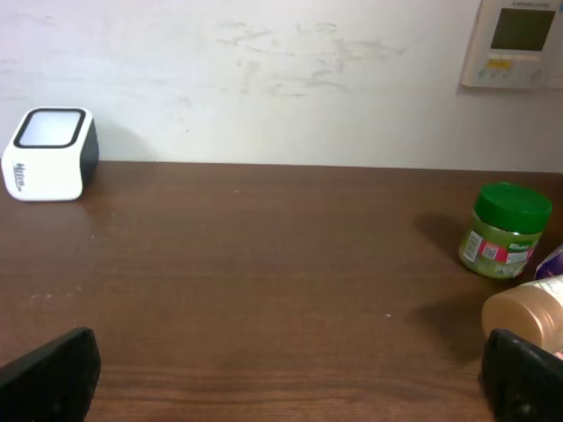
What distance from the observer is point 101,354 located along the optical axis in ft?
0.951

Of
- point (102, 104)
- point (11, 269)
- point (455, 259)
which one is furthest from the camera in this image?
point (102, 104)

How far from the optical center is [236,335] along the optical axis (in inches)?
12.29

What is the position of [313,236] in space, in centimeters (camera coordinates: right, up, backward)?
(3.8, -2.9, -44.6)

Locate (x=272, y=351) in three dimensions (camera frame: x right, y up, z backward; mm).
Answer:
(-7, -110, -300)

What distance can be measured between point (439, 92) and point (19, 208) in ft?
1.991

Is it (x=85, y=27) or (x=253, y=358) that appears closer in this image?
(x=253, y=358)

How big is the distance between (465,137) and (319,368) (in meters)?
0.496

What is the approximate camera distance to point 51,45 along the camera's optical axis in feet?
1.720

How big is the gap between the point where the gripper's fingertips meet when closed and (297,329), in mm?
235

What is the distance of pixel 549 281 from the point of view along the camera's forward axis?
25.7cm

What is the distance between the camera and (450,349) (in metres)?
0.308

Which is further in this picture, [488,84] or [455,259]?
[488,84]

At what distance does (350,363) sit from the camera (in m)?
0.293

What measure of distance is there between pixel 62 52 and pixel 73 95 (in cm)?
6.0

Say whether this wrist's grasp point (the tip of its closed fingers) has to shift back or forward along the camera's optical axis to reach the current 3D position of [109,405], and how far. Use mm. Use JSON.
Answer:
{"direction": "forward", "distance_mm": 161}

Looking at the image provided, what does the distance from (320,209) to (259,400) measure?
0.928 ft

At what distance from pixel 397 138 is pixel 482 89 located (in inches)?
5.83

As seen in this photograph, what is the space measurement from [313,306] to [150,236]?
20.5cm

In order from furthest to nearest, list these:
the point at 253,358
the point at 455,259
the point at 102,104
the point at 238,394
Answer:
1. the point at 102,104
2. the point at 455,259
3. the point at 253,358
4. the point at 238,394

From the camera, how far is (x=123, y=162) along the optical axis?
0.603 metres

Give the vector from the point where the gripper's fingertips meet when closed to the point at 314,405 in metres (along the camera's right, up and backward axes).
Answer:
(0.022, -0.100, -0.167)

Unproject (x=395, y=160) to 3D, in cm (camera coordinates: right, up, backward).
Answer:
(19.2, 8.6, -63.7)

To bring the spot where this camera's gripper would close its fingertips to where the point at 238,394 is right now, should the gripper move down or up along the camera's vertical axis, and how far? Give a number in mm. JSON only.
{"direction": "down", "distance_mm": 94}

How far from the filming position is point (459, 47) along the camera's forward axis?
0.552 m

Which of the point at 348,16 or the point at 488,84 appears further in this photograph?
the point at 488,84

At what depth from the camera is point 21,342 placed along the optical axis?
296mm
